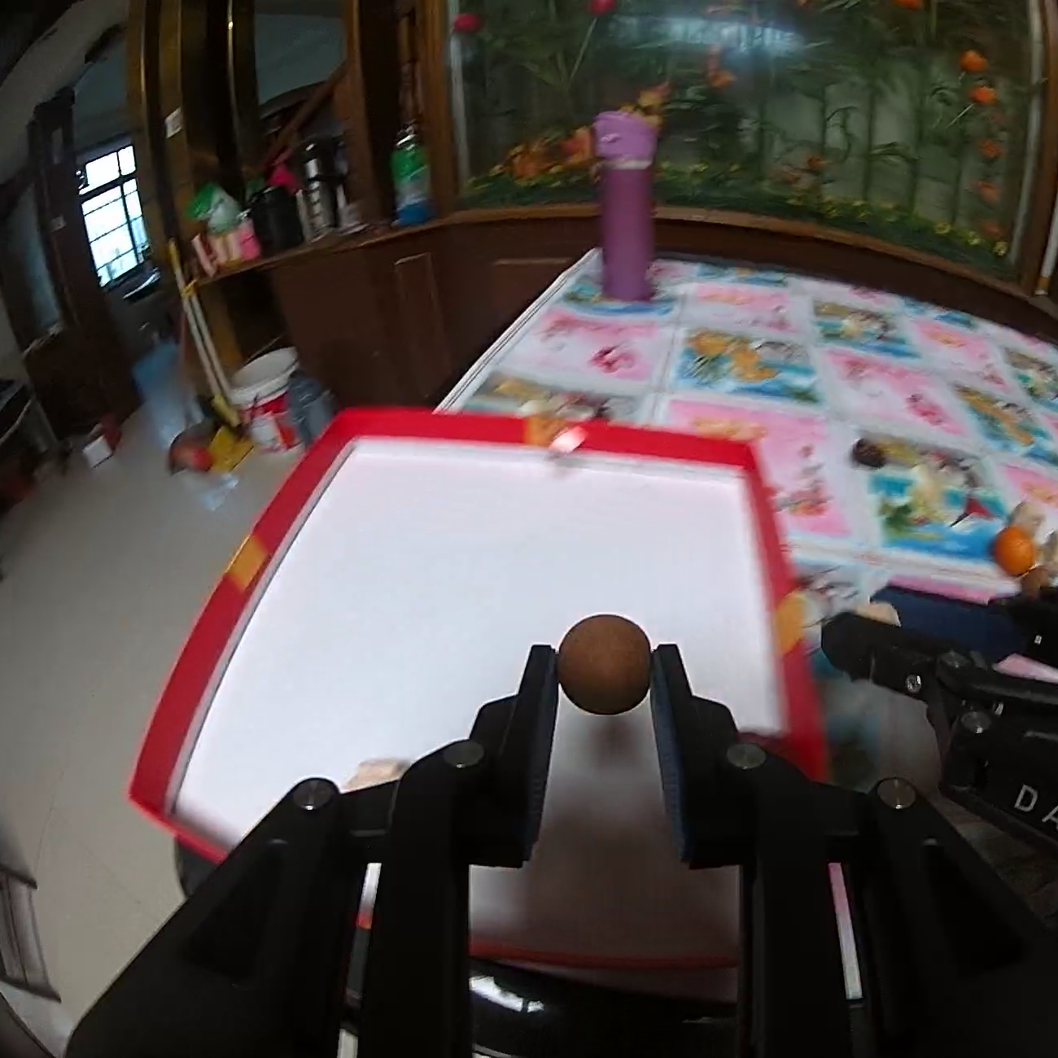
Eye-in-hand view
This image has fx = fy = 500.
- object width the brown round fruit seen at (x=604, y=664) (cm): 2.1
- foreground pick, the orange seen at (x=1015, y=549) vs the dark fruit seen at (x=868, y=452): orange
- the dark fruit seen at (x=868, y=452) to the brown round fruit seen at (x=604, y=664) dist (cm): 27.9
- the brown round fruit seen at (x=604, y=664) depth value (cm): 10.8
